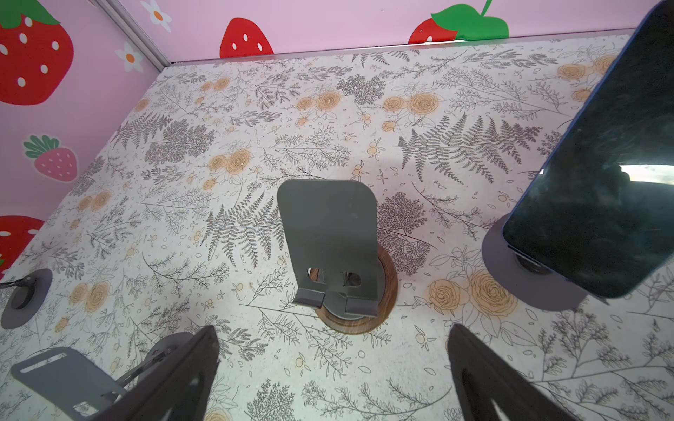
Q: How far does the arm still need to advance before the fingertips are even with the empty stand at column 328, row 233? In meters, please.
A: 0.076
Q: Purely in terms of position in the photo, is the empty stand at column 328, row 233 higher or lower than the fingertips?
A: higher
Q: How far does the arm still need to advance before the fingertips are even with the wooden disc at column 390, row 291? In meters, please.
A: 0.108
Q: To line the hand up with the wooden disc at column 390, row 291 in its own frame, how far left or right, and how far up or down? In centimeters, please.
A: 5.8 to the right, 8.7 down
